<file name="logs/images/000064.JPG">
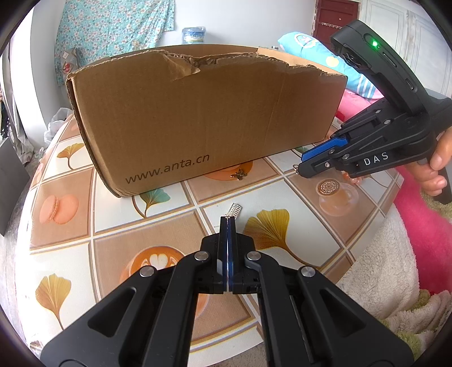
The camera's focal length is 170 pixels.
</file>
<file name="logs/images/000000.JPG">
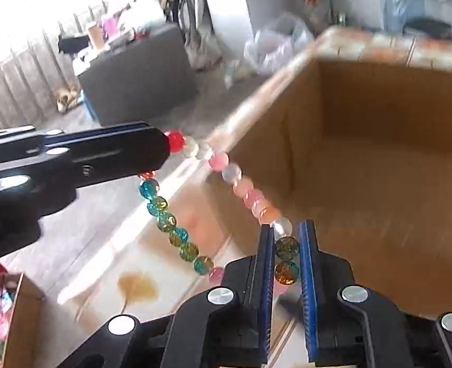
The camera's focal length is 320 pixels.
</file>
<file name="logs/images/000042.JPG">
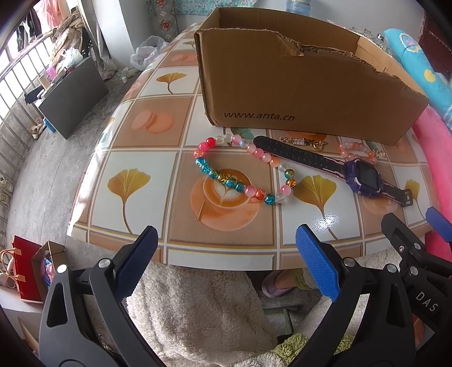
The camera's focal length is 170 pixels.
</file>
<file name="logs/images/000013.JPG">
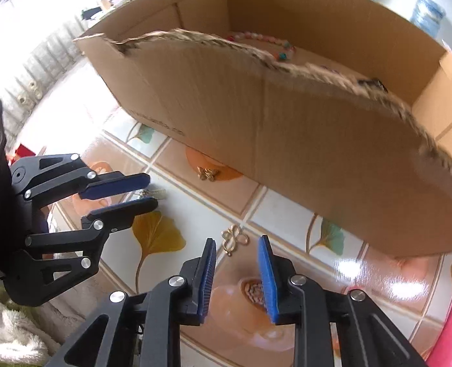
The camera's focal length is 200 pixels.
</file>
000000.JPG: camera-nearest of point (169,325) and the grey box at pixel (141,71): Point (169,325)
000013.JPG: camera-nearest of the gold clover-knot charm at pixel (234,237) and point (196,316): Point (196,316)
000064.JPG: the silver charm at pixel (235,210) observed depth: 14.4 cm
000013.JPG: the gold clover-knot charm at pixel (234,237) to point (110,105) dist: 26.3 cm
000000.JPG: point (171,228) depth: 14.2 cm
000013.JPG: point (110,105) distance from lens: 25.1 cm
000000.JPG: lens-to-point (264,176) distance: 29.9 cm
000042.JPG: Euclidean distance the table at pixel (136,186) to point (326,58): 21.5 cm
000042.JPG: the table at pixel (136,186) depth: 16.0 cm
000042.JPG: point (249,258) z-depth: 13.1 cm
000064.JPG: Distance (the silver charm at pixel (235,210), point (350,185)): 15.6 cm
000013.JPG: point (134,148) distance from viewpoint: 21.3 cm
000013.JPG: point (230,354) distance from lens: 12.4 cm
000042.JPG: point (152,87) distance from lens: 23.9 cm
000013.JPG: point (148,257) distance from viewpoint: 16.7 cm
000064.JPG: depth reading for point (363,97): 48.7 cm
